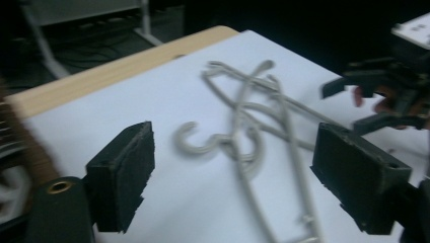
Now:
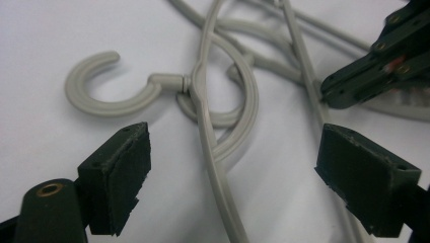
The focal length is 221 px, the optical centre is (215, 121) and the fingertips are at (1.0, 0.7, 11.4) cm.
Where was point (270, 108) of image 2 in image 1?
[270, 153]
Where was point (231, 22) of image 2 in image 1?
[249, 103]
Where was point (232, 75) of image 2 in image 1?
[250, 135]
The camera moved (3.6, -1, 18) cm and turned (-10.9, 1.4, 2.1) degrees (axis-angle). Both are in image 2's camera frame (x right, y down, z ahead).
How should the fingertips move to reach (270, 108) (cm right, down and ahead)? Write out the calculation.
Match in image 1: (270, 153)
Lens distortion: small
With the camera's turn undone = (270, 153) rotated by (10.9, -1.4, -2.1) degrees = (264, 109)
Parallax in x = 264 - 270 = -6 px, too small to triangulate
Estimated depth ≈ 18.7 cm
Right of the camera = (x - centre x) * depth / focal length = (270 - 215) * 18.7 / 221 = 4.7 cm
Down from the camera = (y - centre y) * depth / focal length = (108 - 121) * 18.7 / 221 = -1.1 cm
From the fingertips = (right, down, depth) - fingertips = (4.7, -1.1, 18.7) - (1.0, 0.7, 11.4) = (3.7, -1.8, 7.3) cm
Between the fingers? no
